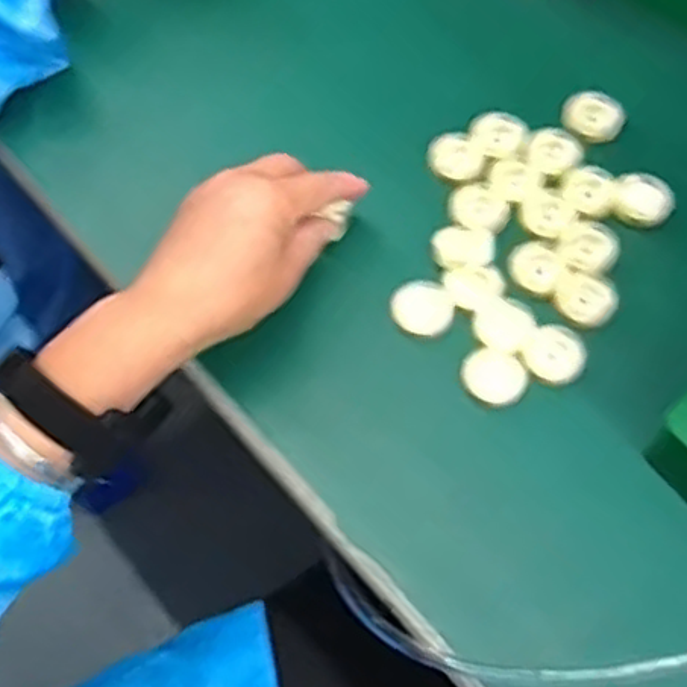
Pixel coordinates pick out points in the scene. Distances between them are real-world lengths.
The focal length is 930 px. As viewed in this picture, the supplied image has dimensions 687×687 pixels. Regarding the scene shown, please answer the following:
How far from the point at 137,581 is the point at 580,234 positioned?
83.6 cm

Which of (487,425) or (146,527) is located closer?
(487,425)

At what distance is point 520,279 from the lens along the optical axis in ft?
1.72

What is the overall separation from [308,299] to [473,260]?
106mm

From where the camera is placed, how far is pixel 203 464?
1205 millimetres

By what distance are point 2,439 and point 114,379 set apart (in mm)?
55

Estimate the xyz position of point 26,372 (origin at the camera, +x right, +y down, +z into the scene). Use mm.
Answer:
(-148, 13, 442)

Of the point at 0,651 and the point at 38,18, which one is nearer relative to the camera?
the point at 38,18

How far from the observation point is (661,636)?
446mm

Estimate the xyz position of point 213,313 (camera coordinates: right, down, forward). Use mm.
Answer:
(-62, -15, 444)

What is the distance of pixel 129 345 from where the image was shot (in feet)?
1.45

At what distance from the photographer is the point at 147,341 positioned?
44.0 cm

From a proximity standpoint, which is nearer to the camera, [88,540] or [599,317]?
[599,317]

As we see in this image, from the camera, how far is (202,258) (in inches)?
17.54

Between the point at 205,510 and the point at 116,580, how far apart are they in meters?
0.14

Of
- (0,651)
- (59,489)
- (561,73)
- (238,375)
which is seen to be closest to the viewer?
(59,489)

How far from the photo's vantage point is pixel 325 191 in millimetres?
489

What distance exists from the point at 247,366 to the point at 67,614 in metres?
0.75

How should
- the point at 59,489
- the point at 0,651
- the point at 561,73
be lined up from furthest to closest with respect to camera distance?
the point at 0,651 > the point at 561,73 > the point at 59,489

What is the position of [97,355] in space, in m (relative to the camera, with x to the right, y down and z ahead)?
(-0.116, 0.005, 0.445)

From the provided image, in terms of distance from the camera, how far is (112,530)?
120.7cm

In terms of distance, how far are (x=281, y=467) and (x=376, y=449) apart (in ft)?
0.27

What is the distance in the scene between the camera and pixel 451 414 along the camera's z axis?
0.53m
